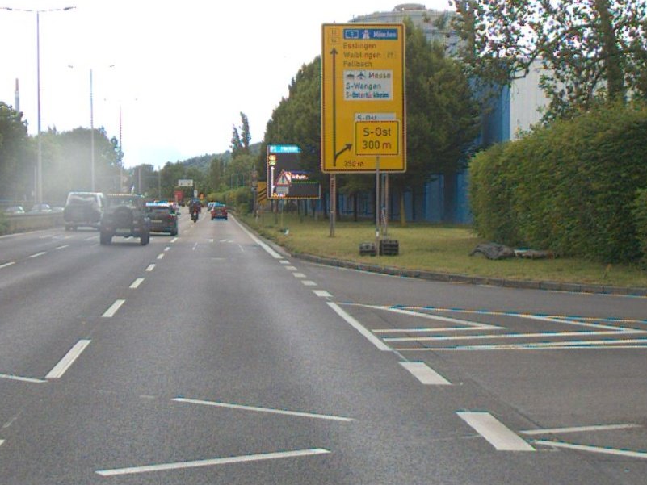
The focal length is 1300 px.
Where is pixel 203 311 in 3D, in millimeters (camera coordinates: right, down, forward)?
(-1694, 936, 18411)

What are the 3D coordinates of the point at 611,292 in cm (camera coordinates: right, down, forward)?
(515, 85, 2380)

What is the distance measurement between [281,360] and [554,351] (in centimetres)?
326

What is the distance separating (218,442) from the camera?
8697 millimetres

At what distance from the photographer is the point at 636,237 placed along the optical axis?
2819 centimetres

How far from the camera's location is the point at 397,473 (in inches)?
310

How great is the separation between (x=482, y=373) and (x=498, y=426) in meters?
2.93

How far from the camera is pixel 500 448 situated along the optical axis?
8622mm

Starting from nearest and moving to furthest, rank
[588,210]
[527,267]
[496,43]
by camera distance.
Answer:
[527,267] < [588,210] < [496,43]

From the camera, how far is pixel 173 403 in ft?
33.3

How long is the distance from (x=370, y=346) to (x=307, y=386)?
311 cm

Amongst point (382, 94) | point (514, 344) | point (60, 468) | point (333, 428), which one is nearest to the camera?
point (60, 468)

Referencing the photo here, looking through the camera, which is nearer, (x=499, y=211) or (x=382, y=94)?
(x=499, y=211)

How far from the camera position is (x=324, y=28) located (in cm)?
5017

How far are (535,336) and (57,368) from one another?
20.7ft

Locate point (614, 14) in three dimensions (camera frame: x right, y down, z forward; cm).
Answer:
(897, -674, 4077)

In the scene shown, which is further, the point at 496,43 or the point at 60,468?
the point at 496,43

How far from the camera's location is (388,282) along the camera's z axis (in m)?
25.7

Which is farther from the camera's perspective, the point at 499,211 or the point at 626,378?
the point at 499,211

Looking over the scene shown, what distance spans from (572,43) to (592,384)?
36.9 meters

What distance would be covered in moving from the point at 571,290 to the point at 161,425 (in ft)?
52.7

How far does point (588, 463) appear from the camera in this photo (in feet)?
27.1

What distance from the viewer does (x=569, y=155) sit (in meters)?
30.9
